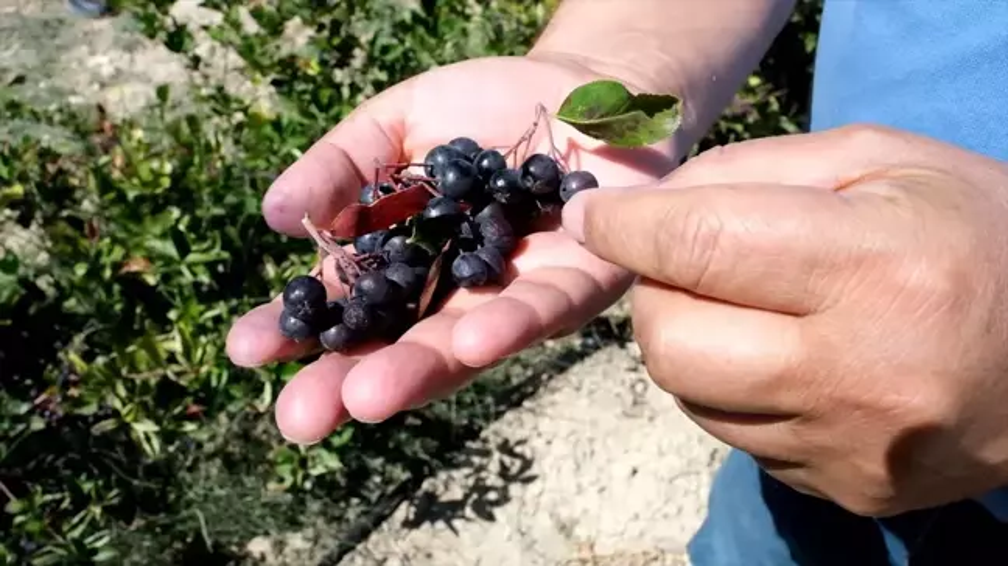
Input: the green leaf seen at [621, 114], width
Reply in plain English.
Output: In reality, the green leaf seen at [621, 114] is 1.9 centimetres wide.
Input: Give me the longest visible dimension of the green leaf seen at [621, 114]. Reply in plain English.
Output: The longest side of the green leaf seen at [621, 114] is approximately 3.8 centimetres.
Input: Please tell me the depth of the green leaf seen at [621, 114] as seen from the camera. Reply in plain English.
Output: From the look of it, the green leaf seen at [621, 114] is 53.2 centimetres from the camera.
